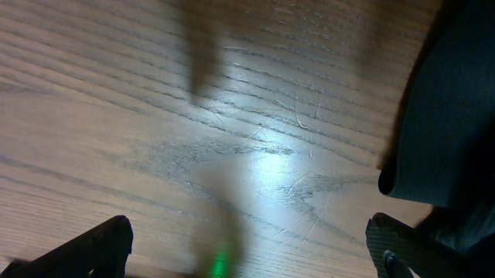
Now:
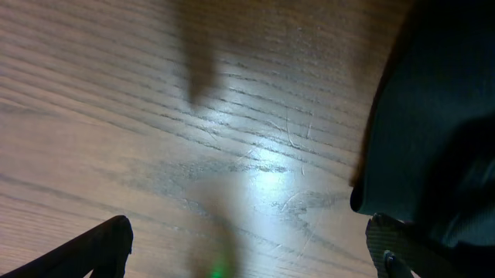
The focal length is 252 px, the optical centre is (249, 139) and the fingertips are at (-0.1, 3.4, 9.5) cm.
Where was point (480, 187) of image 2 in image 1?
out of view
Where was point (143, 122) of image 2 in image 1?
[145, 101]
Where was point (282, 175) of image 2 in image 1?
[289, 157]
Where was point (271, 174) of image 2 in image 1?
[277, 156]
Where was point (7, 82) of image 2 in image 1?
[3, 58]
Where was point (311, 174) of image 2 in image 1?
[318, 156]
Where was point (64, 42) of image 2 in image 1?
[60, 15]
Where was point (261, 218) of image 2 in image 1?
[266, 202]
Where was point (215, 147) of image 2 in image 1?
[219, 128]
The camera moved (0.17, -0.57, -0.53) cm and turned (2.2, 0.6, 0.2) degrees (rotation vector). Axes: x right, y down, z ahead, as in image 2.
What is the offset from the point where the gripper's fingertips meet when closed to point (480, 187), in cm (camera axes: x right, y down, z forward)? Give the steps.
Same point in image 1: out of view, so can't triangulate
Estimated depth ≈ 14.5 cm
Right of the camera ≈ 13.5 cm
Down from the camera ≈ 2.8 cm
Offset = (right, down, depth) - fingertips = (13.5, 2.8, 14.5) - (-0.1, 3.4, 9.5) = (13.6, -0.6, 5.0) cm
Is that point where the fingertips would close? no
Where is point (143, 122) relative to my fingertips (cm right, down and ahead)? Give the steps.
Same point in image 1: (145, 101)
Lens distortion: small
Corrected for the turn = (145, 101) rotated by (-2.2, -0.6, -0.2) degrees = (142, 111)
Shift in y = 111 - 122 = -11 px
Pixels from centre = 111 - 139 = -28 px
Depth = (focal length · move down - pixels from centre · move ahead) / shift = (252 · (-0.57) - (-28) · (-0.53)) / (-11) = (-143.64 - 14.84) / (-11) = -158.48 / (-11) = 14.4 cm
Right of the camera = (x - centre x) · depth / focal length = (143 - 249) · 14.4 / 252 = -6.1 cm
Down from the camera = (y - centre y) · depth / focal length = (122 - 139) · 14.4 / 252 = -1.0 cm
Offset = (right, down, depth) - fingertips = (-6.1, -1.0, 14.4) - (-0.1, 3.4, 9.5) = (-6.0, -4.4, 4.9) cm
Is that point where the fingertips would close? no
